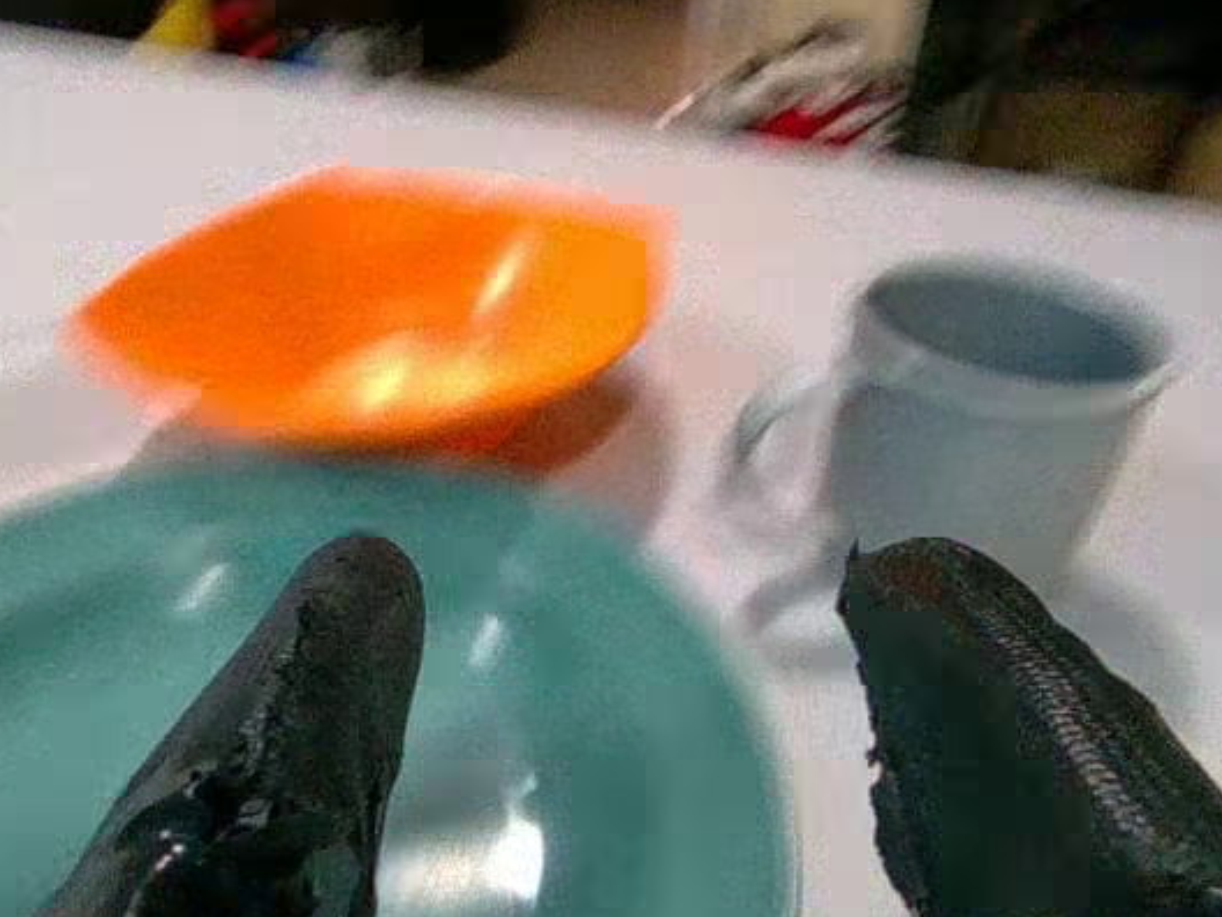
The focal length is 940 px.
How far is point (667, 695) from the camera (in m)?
0.199
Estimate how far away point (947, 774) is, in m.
0.078
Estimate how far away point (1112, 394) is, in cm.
21.6
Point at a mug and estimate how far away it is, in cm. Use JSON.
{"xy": [991, 385], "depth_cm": 21.3}
